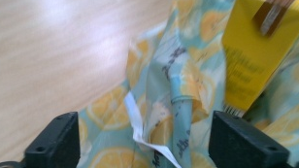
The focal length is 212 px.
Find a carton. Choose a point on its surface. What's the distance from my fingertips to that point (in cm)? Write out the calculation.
Where the fingertips would meet: at (141, 127), depth: about 11.4 cm
Carton: at (258, 55), depth: about 14.0 cm
Ahead = object depth - fingertip depth = 14.0 - 11.4 = 2.6 cm
Right of the fingertips: about 8.1 cm
Down from the fingertips: about -4.6 cm
Straight-line distance = sqrt(ahead^2 + right^2 + down^2) = sqrt(2.6^2 + 8.1^2 + (-4.6)^2) = 9.7 cm
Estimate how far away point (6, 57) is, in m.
0.267
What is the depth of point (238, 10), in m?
0.132
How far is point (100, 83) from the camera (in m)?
0.231
